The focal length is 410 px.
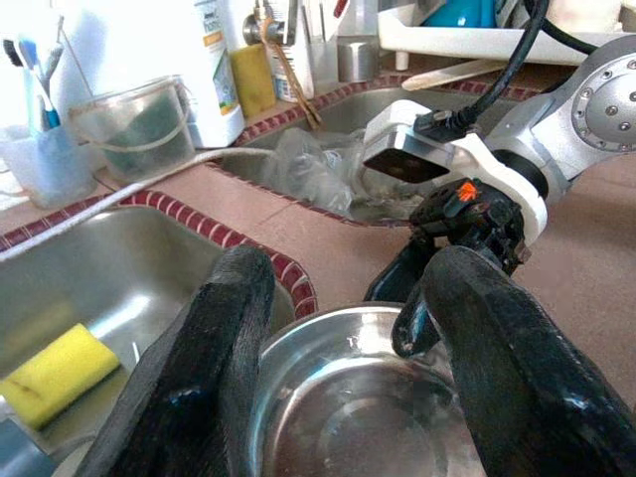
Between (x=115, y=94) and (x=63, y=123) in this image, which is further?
(x=115, y=94)

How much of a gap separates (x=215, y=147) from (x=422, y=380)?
0.410 m

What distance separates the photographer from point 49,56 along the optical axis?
14.48 inches

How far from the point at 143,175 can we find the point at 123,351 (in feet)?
0.659

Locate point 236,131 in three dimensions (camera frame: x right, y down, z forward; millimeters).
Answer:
(-112, -142, 532)

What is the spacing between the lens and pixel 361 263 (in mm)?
304

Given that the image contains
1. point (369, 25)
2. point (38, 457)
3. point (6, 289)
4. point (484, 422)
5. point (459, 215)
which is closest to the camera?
point (484, 422)

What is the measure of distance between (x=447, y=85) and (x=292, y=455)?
0.626 m

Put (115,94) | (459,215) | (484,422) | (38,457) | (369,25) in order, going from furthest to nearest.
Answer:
(369,25)
(115,94)
(38,457)
(459,215)
(484,422)

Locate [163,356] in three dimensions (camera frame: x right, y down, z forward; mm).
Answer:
(-24, 19, 62)

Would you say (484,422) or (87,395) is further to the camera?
(87,395)

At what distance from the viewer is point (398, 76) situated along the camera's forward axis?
713 mm

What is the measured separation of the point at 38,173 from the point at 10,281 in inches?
4.40

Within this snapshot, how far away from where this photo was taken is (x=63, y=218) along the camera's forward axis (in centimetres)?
41.8

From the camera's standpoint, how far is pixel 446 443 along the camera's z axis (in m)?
0.192

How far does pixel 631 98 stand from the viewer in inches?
8.41

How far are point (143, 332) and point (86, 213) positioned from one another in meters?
0.152

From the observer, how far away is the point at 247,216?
0.378 m

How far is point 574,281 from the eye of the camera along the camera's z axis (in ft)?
0.881

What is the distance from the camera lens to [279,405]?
21.0 centimetres

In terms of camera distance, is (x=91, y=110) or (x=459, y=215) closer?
(x=459, y=215)

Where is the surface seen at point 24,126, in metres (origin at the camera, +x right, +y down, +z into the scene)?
(-0.317, -0.119, 0.424)

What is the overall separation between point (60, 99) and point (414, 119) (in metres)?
0.430
